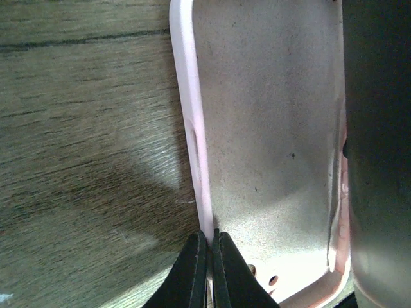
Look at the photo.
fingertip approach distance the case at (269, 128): 0.025 m.
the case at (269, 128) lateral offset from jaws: Right by 0.024 m.
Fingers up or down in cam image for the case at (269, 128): Up.
